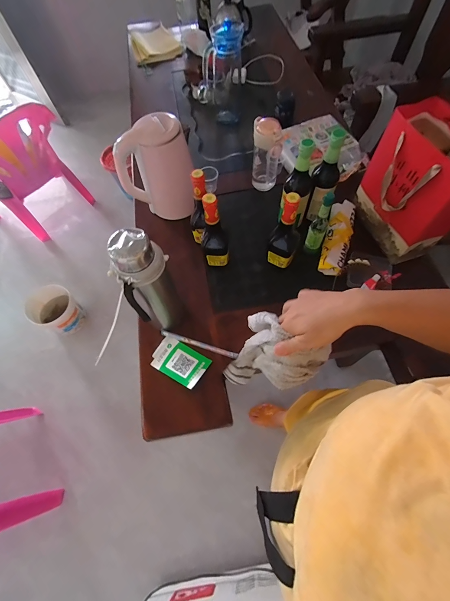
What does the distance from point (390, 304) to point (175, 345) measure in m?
0.463

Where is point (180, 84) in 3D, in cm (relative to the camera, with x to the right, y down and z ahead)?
(-18.9, -90.6, 114.7)

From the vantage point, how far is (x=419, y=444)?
181mm

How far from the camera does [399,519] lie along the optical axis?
0.172 metres

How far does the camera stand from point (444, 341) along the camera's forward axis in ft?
1.064

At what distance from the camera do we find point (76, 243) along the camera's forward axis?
5.318 feet

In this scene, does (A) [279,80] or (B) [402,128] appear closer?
(B) [402,128]

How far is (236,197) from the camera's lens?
821 millimetres

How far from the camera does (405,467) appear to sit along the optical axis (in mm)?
181

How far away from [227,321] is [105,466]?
919 mm

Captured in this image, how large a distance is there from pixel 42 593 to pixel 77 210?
6.542ft

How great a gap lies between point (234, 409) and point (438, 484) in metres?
1.114

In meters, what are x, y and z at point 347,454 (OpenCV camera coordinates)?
(0.096, 0.121, 0.215)

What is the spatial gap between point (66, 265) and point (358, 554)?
5.632 ft

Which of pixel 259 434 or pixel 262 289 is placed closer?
pixel 262 289

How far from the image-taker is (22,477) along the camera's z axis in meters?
1.110

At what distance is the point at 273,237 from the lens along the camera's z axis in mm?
655

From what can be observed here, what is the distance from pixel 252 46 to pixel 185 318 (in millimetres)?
1384

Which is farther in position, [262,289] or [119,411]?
[119,411]

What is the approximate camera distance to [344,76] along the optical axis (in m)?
1.560

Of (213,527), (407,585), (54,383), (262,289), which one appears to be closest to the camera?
(407,585)

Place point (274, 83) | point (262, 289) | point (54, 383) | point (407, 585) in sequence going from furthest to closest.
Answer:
point (54, 383)
point (274, 83)
point (262, 289)
point (407, 585)

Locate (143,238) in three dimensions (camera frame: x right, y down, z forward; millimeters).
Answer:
(-131, -99, 439)
